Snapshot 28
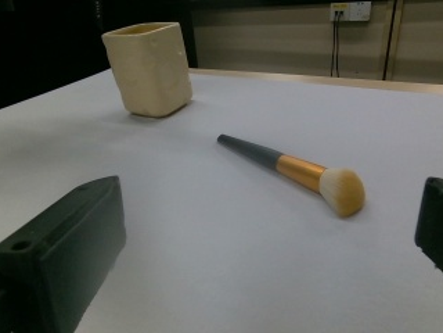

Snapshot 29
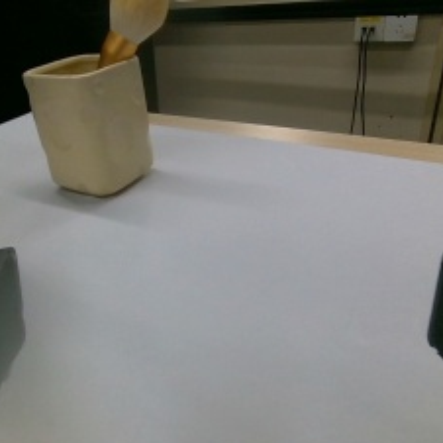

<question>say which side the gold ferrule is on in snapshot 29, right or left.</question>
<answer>left</answer>
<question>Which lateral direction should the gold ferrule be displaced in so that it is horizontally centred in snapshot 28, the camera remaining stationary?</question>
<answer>left</answer>
